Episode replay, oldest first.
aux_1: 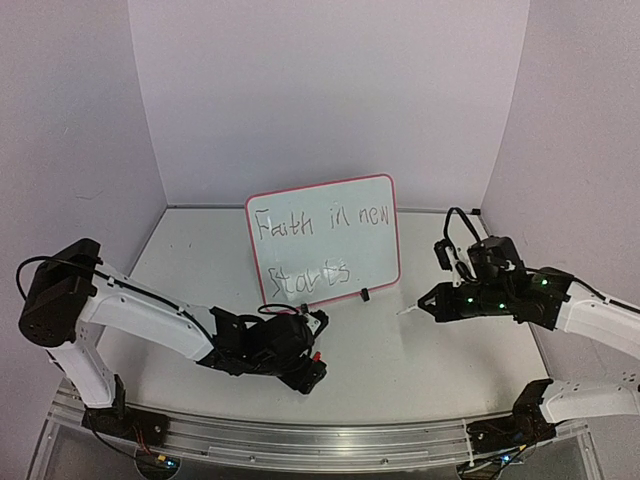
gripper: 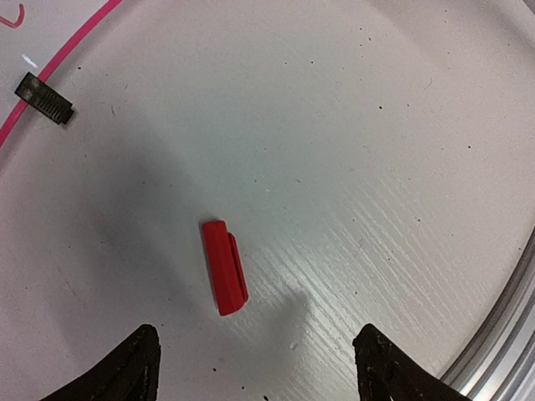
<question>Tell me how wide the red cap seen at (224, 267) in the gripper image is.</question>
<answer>~15 millimeters</answer>
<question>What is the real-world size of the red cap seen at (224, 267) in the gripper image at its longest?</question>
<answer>~43 millimeters</answer>
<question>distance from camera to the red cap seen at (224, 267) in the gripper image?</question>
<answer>~122 millimeters</answer>
